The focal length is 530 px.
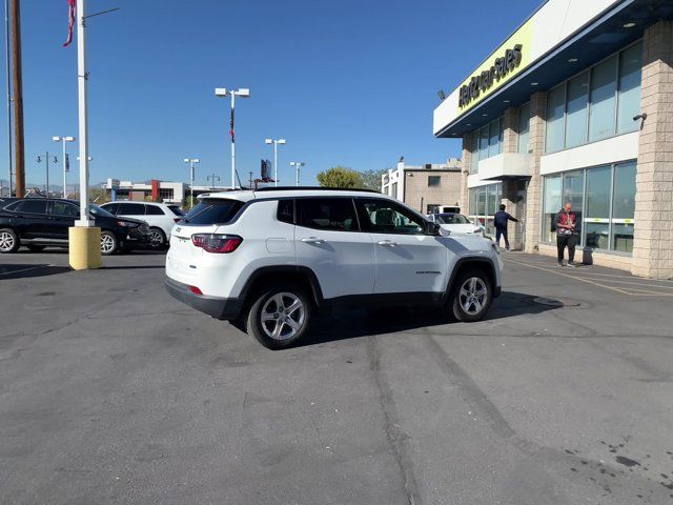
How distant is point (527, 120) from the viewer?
20297 mm

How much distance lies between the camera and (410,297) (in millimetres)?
6652

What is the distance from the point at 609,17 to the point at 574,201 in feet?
19.6

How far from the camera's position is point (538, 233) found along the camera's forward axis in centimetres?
1903

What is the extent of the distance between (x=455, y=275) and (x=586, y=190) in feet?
34.1

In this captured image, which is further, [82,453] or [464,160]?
[464,160]

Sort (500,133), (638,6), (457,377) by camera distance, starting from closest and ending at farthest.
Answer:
(457,377) → (638,6) → (500,133)

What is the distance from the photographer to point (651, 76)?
12.1m

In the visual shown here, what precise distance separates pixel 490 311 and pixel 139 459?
6.00 metres

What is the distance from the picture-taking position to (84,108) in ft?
38.9

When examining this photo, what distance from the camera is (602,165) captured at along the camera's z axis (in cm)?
1468

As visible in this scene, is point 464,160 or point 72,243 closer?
point 72,243

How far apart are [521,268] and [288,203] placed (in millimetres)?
9782

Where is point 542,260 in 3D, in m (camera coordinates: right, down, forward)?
(6.43, 0.25, 16.56)

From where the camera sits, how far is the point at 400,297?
657 cm

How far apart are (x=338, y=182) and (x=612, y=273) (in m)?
56.7

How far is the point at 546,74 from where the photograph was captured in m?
16.3

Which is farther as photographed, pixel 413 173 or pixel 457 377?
pixel 413 173

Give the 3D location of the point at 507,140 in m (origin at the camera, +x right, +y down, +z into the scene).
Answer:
(6.90, -4.53, 21.41)

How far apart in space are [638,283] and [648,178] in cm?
255

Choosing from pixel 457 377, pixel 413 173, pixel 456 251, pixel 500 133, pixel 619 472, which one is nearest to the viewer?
pixel 619 472

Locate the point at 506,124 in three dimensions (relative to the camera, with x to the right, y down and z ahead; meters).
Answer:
(6.96, -5.23, 21.70)

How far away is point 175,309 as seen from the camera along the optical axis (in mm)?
7922
